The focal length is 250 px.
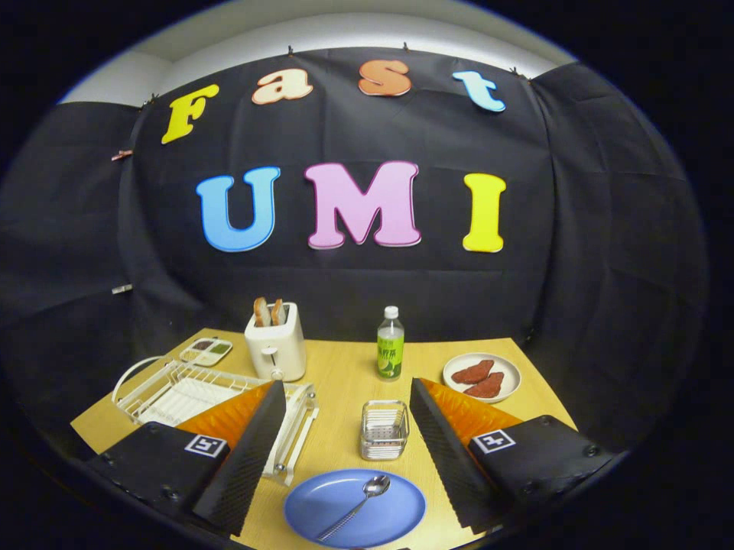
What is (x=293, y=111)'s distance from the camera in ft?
2.131

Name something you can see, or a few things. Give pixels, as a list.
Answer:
- blue plate (355, 508)
- wire basket (384, 429)

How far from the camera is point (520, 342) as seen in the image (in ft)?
2.889

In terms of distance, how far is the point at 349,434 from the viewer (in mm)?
383

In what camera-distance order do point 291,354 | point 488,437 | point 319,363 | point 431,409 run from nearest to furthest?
1. point 488,437
2. point 431,409
3. point 291,354
4. point 319,363

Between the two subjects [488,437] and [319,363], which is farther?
[319,363]

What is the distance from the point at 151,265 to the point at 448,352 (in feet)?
3.866

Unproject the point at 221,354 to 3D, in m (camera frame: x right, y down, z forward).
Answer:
(-0.427, 0.266, 0.614)

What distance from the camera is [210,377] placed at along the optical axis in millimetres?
507

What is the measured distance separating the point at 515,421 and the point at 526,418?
477 millimetres

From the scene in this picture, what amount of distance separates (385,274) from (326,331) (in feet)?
1.000

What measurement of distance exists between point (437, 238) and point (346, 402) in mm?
599

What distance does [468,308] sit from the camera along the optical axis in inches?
32.72

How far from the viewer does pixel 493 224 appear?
2.493 feet

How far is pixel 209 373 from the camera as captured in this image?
0.443 meters

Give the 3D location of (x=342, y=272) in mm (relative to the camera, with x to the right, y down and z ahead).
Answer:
(-78, -10, 787)

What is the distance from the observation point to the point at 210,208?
71.9 cm

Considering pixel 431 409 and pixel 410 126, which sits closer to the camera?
pixel 431 409
